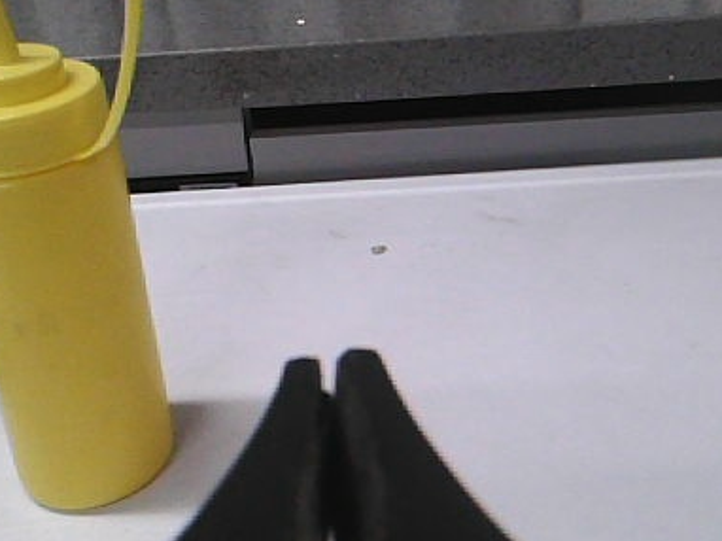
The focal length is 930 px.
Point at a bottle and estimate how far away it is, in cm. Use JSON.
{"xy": [53, 288], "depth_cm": 31.9}
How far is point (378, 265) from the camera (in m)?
0.511
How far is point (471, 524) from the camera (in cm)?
7.7
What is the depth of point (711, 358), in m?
0.416
